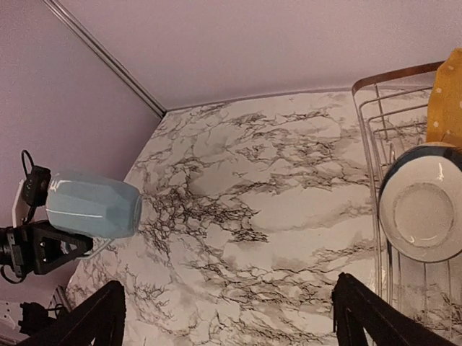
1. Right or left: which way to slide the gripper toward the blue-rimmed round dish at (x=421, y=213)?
right
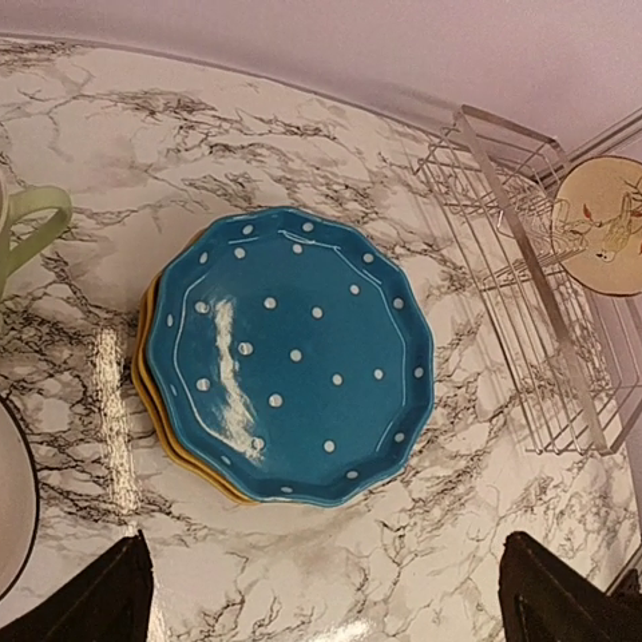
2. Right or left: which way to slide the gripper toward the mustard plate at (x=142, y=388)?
left
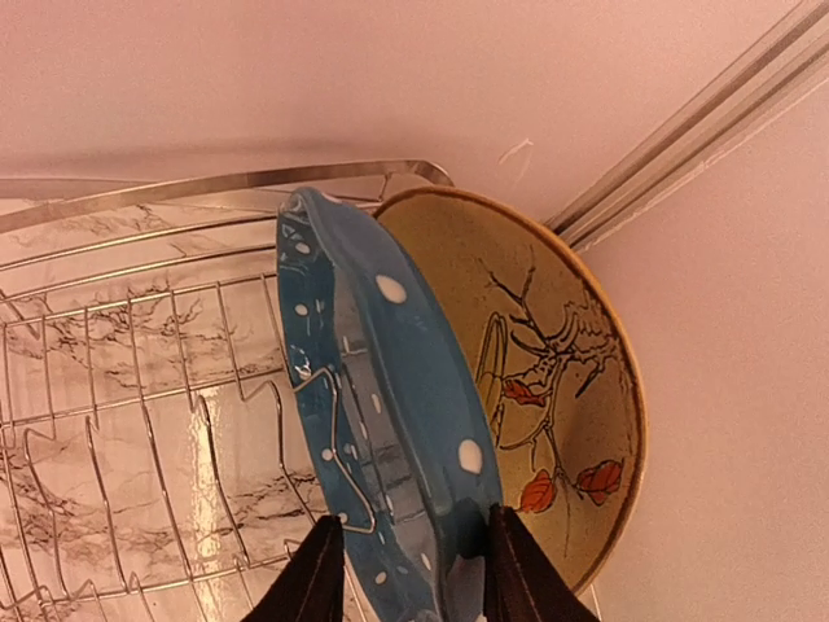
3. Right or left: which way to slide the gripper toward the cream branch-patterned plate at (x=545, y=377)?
right
